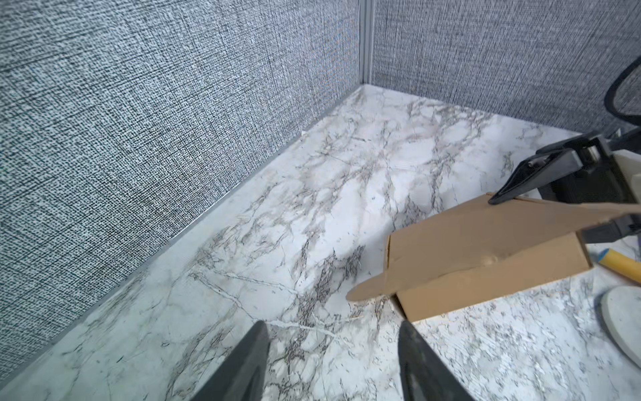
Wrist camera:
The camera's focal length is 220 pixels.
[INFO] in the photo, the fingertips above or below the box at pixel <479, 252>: below
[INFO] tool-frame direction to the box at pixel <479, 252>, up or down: down
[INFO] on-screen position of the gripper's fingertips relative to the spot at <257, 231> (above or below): below
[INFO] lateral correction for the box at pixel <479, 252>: 12.8 cm right
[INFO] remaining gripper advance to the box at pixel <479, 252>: 8.9 cm
